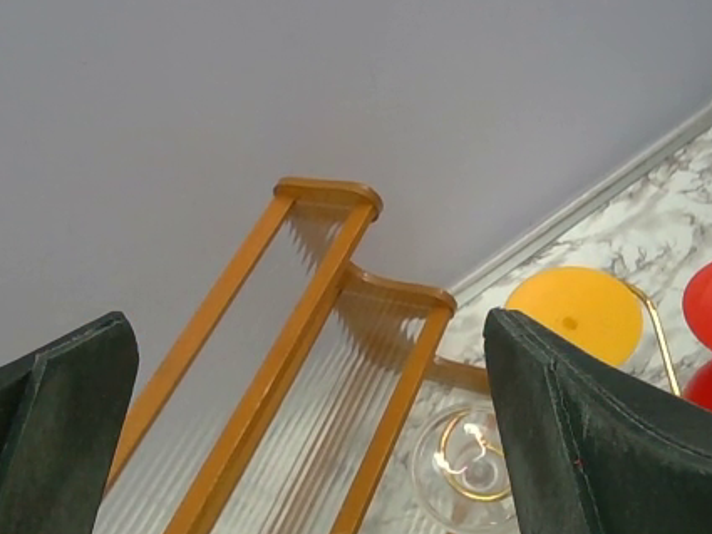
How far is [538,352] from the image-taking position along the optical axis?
0.378ft

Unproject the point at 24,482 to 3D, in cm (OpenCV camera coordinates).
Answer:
(-4.9, 3.2, 9.5)

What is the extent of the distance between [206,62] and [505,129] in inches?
14.61

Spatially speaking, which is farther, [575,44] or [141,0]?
[575,44]

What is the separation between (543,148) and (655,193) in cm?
17.1

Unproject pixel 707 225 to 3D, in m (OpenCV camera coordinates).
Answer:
(0.427, -0.051, 0.801)

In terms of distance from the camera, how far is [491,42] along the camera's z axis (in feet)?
2.244

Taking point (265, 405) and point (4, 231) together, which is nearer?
point (265, 405)

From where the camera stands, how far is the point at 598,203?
87.7 centimetres

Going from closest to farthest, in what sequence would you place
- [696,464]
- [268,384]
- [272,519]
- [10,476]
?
[696,464]
[10,476]
[268,384]
[272,519]

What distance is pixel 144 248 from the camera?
60.6 cm

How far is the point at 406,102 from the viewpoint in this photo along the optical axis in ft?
2.200

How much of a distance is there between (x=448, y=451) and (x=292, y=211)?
0.317 meters

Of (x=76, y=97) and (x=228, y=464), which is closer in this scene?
(x=228, y=464)

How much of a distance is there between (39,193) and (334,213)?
247mm

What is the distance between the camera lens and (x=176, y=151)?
0.570 m

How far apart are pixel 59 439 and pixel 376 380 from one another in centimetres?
70.1

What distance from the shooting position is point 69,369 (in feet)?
0.365

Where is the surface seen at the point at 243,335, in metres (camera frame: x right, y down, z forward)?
(-0.118, 0.071, 0.688)

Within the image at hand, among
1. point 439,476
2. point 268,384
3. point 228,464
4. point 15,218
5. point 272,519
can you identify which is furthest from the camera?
point 272,519

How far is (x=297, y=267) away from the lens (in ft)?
2.227

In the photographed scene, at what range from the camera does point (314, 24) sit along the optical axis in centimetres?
57.2

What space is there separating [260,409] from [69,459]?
1.197 feet
